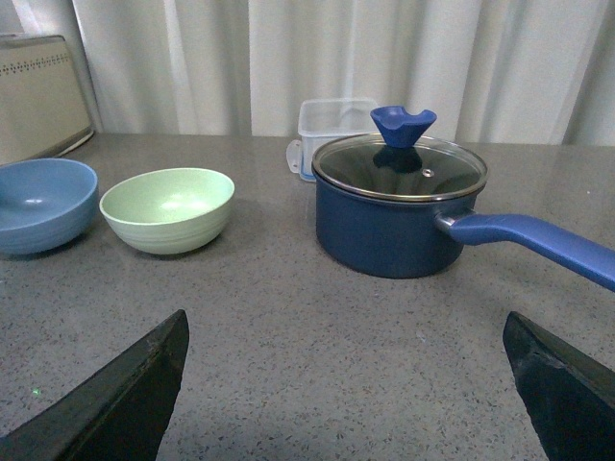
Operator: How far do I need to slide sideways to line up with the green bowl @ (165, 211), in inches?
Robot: Left 7 in
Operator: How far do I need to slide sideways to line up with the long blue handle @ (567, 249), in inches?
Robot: Right 6 in
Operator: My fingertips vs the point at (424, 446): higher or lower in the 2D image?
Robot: Higher
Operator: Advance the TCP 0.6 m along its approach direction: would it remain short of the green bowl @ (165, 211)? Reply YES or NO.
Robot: NO
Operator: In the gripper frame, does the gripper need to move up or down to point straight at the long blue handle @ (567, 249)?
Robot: Down
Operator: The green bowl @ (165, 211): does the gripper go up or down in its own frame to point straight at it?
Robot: Down
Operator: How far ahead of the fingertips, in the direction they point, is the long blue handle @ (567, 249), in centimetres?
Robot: 12 cm
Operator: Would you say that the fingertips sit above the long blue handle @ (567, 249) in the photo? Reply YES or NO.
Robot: NO
